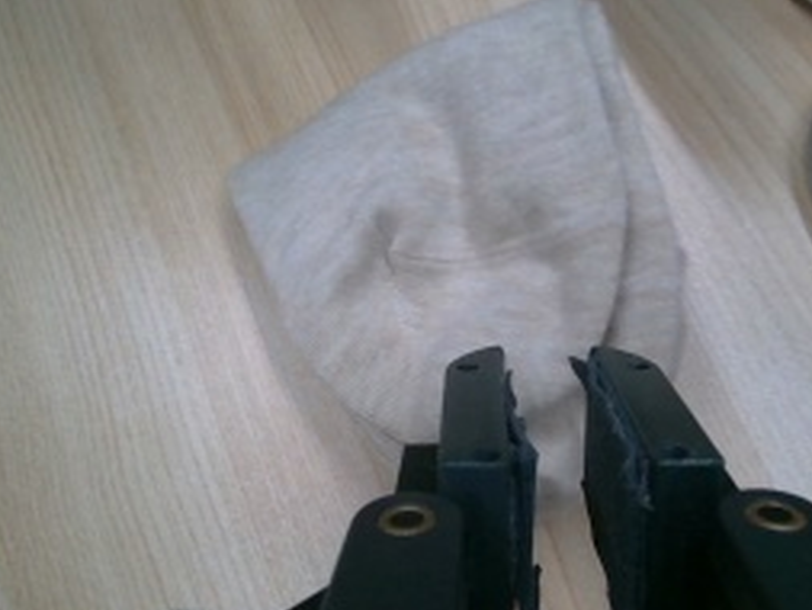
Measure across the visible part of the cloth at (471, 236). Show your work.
True size: about 8.9 cm
Endpoints: (399, 60), (570, 476)
Apparent size = sqrt((570 - 399)^2 + (476 - 60)^2) = 450 px
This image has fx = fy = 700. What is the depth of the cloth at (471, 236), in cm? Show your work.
Depth = focal length * true size / apparent size = 700 * 8.9 / 450 = 13.8 cm
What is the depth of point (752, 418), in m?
0.151
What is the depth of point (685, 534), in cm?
6.7
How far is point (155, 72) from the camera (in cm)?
17.8
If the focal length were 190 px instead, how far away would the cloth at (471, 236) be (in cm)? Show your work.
Depth = focal length * true size / apparent size = 190 * 8.9 / 450 = 3.8 cm
